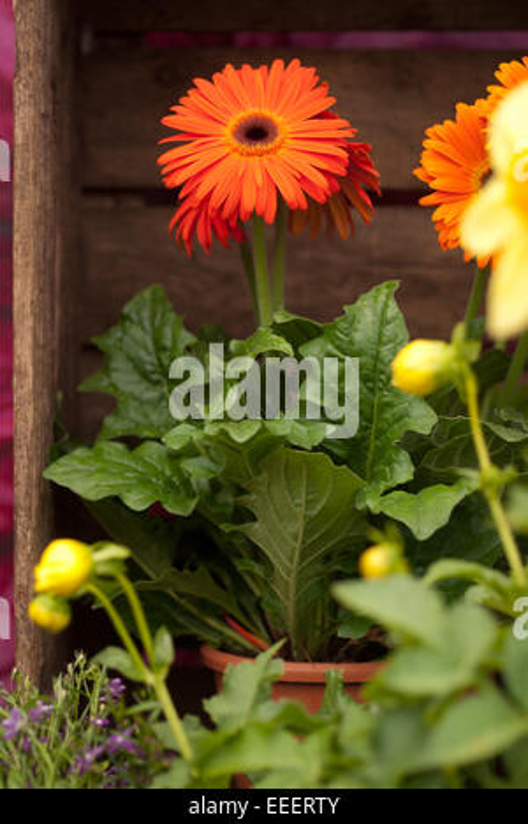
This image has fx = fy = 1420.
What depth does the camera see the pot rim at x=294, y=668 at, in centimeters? About 84.1 cm
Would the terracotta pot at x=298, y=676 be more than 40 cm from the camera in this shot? Yes
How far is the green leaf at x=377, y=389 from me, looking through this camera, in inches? About 34.2 in
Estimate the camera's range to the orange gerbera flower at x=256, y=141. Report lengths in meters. About 0.885 m
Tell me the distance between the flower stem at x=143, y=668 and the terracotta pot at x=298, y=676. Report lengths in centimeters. About 21.2 cm
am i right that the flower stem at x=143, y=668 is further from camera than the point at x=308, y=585 No
